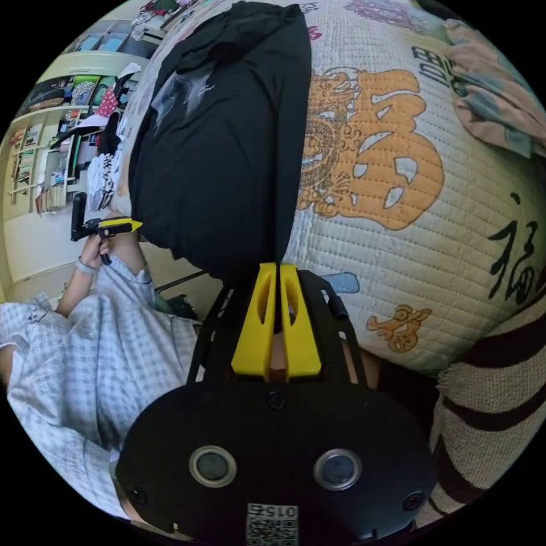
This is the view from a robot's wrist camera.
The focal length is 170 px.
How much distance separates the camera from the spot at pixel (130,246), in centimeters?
42.4
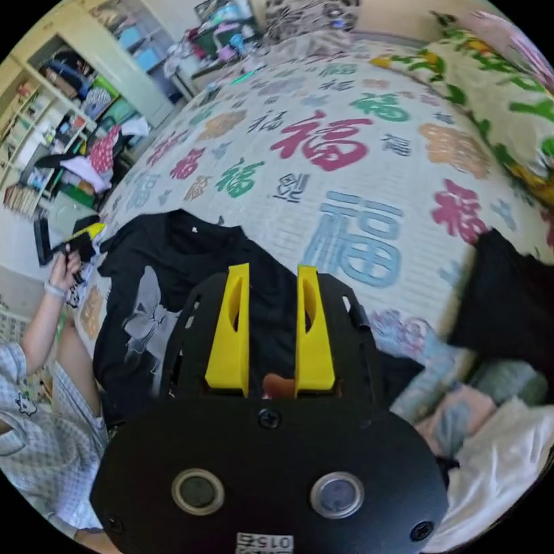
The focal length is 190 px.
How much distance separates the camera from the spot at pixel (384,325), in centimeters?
22.1
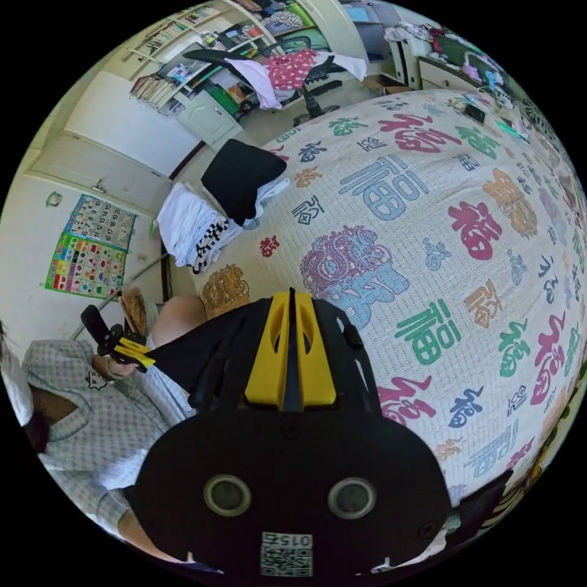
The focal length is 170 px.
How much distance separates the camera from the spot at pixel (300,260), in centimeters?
33.3
